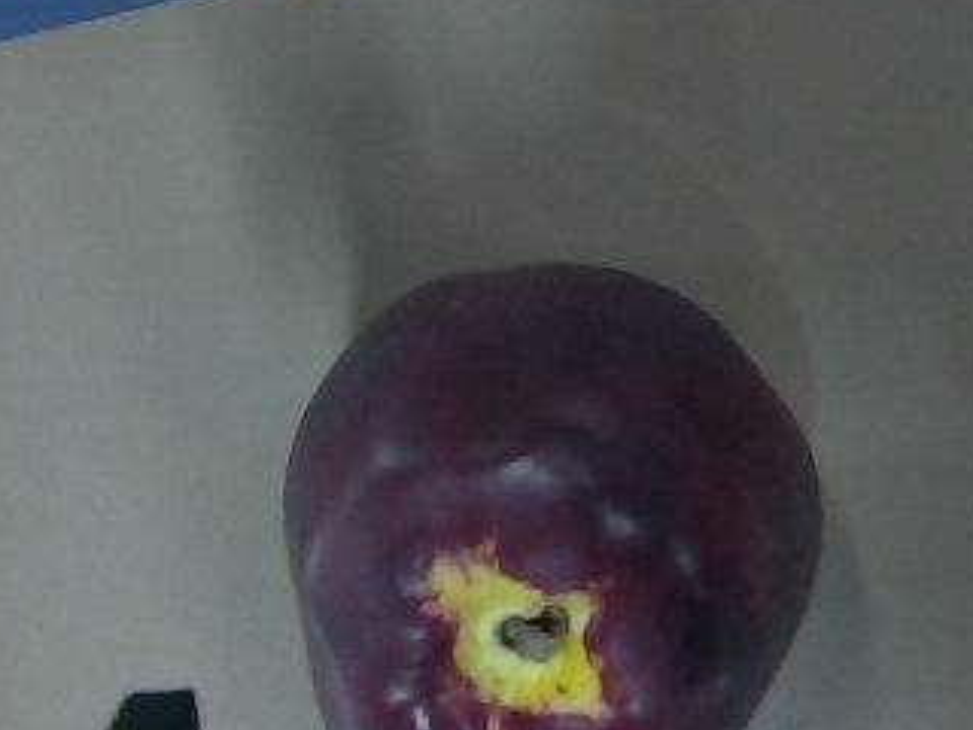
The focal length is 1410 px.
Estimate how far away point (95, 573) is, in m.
0.247
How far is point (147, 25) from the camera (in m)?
0.231
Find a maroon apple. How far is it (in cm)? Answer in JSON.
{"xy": [554, 500], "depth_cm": 17.6}
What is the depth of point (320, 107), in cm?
23.2
